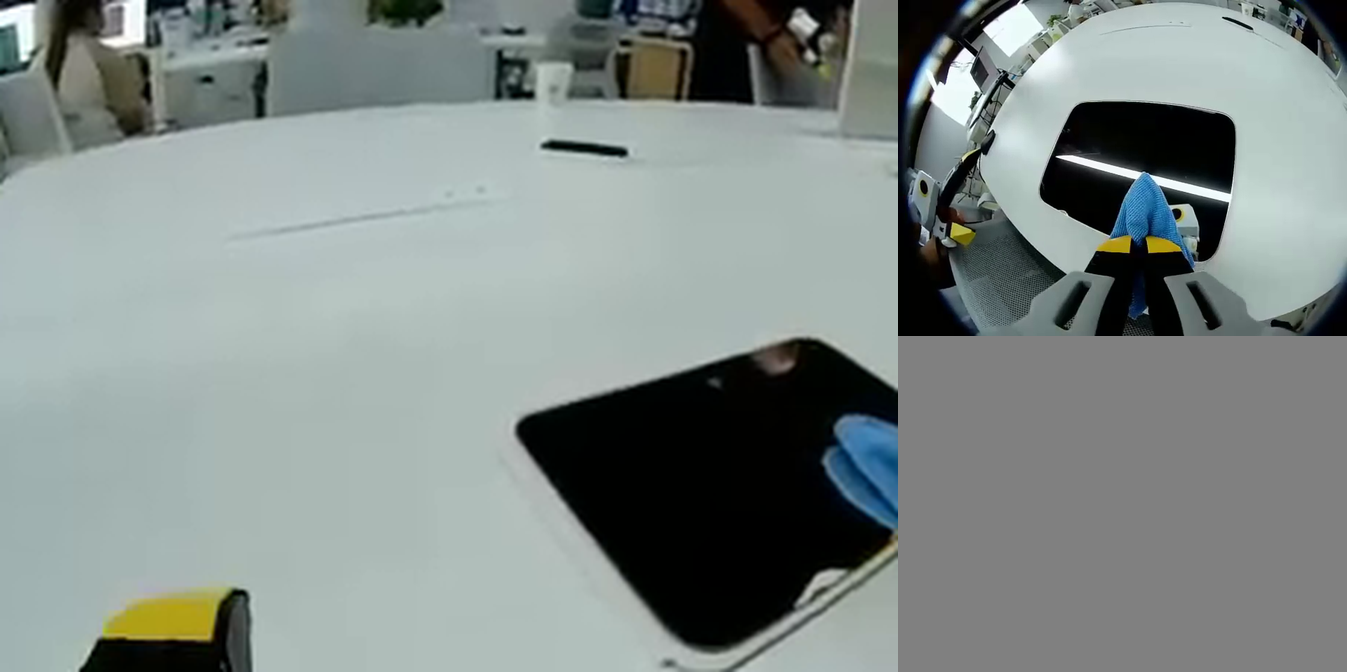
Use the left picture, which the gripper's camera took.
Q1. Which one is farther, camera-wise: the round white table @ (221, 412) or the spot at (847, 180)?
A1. spot at (847, 180)

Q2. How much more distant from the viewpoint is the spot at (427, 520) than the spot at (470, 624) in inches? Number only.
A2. 2.0

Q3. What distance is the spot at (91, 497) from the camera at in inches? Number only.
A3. 11.5

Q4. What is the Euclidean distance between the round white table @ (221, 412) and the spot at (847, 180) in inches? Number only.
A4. 37.0

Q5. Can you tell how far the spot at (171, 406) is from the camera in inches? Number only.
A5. 14.3

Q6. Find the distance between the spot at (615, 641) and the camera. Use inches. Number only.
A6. 8.4

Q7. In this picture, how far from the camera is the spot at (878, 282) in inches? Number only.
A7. 19.1

